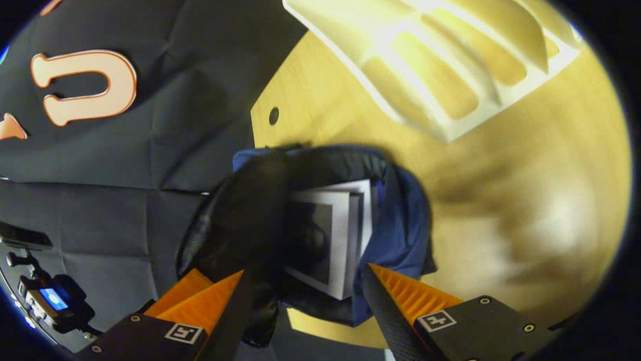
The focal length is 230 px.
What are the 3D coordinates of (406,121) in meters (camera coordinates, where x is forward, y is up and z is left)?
(0.165, 0.053, -0.070)

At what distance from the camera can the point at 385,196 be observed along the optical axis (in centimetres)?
23.9

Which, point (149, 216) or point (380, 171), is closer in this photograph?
point (380, 171)

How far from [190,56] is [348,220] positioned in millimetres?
495

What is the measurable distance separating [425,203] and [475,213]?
6.6 cm

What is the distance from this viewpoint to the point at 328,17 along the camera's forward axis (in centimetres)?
21.3

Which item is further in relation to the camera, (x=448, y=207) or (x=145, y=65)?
(x=145, y=65)

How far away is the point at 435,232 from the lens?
24.3cm

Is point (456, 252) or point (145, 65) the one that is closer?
point (456, 252)

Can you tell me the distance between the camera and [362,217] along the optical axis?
273 mm

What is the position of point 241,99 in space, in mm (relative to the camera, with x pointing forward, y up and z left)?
(615, 283, 237)

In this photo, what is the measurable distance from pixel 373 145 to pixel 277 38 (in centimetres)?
37.4

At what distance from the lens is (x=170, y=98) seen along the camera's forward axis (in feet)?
1.527

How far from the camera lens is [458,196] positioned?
0.224 meters

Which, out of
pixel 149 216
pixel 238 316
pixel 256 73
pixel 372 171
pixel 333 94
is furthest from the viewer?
pixel 149 216

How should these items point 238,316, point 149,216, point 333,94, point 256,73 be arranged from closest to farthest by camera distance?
point 238,316, point 333,94, point 256,73, point 149,216

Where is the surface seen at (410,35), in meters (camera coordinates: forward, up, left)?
(0.243, 0.238, -0.141)

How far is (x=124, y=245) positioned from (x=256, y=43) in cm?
90.3

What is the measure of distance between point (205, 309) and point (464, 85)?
0.329 meters

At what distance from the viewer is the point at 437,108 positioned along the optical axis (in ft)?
0.775

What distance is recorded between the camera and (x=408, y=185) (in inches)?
10.12

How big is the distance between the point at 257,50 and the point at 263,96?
206mm

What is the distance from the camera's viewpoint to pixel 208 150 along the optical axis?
70.6cm
